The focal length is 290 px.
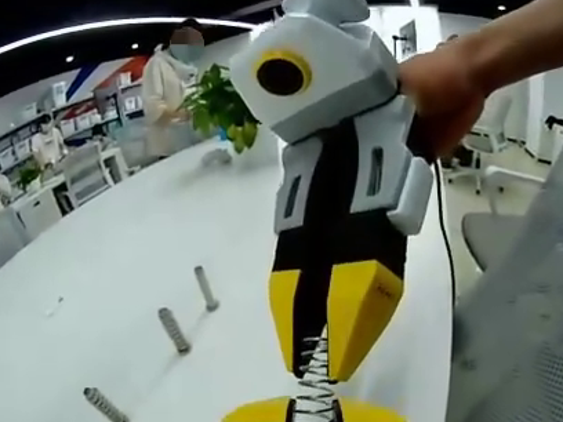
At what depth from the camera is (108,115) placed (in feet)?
13.409

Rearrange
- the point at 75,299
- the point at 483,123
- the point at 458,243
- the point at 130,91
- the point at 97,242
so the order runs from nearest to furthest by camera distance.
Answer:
the point at 75,299 < the point at 97,242 < the point at 458,243 < the point at 483,123 < the point at 130,91

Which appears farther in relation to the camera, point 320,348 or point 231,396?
point 231,396

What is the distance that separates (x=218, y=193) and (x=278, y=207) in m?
0.570

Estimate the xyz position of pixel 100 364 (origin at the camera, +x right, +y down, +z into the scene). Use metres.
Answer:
(-0.226, 0.167, 0.264)

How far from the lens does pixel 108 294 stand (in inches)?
15.47

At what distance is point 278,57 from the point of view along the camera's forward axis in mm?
121

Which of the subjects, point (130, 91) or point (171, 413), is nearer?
point (171, 413)

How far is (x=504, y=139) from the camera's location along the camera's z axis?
2.079 meters

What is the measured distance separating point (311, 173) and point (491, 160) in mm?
4024

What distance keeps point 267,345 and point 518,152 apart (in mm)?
5151

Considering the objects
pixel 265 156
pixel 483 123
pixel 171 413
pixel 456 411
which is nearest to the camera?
pixel 456 411

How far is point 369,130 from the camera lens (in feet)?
0.431

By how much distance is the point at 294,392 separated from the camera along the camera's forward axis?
21.3cm

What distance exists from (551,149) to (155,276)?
197.92 inches

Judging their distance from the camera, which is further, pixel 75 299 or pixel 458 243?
pixel 458 243

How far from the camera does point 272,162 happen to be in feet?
2.902

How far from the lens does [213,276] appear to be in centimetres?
39.2

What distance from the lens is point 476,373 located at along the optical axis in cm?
18.7

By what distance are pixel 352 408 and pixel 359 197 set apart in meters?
0.083

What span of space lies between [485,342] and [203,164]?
1.000 metres

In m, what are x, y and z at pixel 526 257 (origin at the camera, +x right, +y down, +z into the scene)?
(0.210, 0.030, 0.185)

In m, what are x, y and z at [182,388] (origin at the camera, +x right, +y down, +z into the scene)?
(-0.100, 0.162, 0.230)
